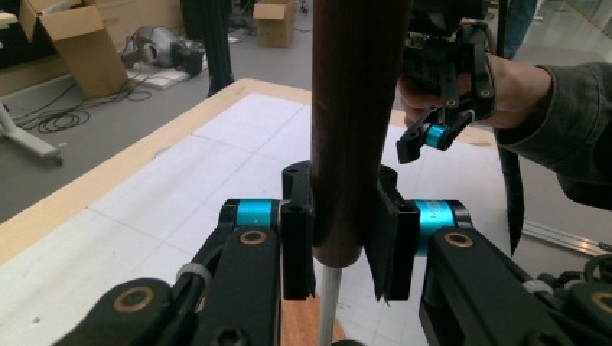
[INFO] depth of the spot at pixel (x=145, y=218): 15.3 in
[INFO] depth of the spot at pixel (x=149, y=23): 107.8 in
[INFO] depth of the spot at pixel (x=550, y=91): 11.1 in
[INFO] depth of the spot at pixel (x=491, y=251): 2.6 in
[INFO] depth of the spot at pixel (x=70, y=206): 16.3 in
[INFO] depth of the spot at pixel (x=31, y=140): 59.3 in
